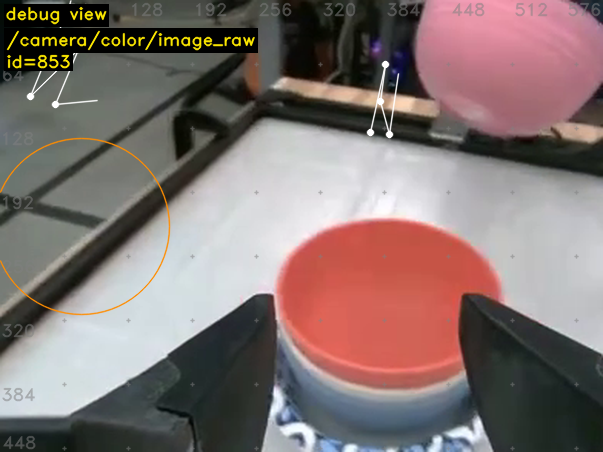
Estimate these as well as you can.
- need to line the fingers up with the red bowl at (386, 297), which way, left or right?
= right
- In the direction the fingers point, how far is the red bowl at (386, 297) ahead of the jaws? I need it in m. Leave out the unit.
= 0.253
